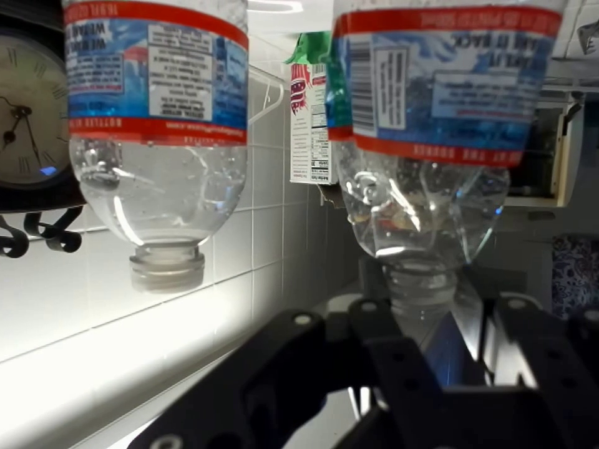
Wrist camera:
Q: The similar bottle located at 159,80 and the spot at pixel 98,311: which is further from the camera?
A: the spot at pixel 98,311
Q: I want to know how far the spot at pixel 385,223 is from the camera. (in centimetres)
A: about 14.4 centimetres
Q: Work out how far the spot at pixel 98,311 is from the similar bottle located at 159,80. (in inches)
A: about 18.5 inches
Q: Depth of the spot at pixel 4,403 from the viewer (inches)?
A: about 18.6 inches
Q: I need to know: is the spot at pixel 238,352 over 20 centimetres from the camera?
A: no
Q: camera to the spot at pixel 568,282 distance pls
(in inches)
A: about 51.3 inches
